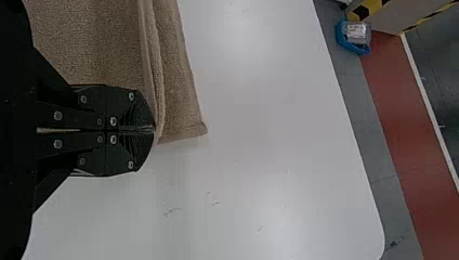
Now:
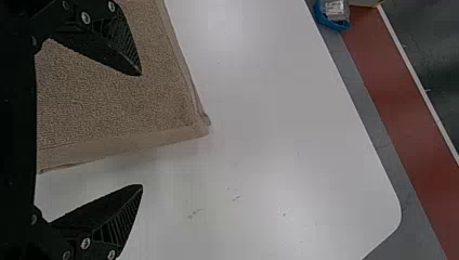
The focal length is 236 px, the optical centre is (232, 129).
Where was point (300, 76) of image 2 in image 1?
[302, 93]
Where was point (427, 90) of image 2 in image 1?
[441, 126]
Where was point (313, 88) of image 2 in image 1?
[313, 107]
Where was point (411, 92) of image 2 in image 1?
[424, 126]
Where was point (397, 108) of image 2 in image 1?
[407, 140]
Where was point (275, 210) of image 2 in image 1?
[253, 222]
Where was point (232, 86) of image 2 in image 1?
[231, 93]
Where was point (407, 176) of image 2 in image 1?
[408, 211]
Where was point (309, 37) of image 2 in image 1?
[317, 56]
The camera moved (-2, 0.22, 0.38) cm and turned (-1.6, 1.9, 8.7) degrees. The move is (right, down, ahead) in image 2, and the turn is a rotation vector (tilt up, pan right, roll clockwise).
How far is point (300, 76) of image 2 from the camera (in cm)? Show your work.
In image 1: (302, 93)
Lens distortion: small
Corrected for the turn = (302, 93) rotated by (1.6, -1.9, -8.7) degrees = (287, 77)
Disparity in x = 287 − 300 = -13 px
Pixels from centre = 287 − 232 = 55 px
Depth = (focal length × move right − pixels from centre × move ahead) ÷ disparity = (236 × (-2) − 55 × 0.38) ÷ (-13) = (-472 − 20.9) ÷ (-13) = -492.9 ÷ (-13) = 37.9 cm
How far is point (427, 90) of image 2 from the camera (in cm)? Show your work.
In image 1: (441, 126)
Lens distortion: small
Corrected for the turn = (441, 126) rotated by (1.6, -1.9, -8.7) degrees = (425, 89)
Disparity in x = 425 − 427 = -2 px, too small to triangulate
Depth by eye ≈ 238.4 cm
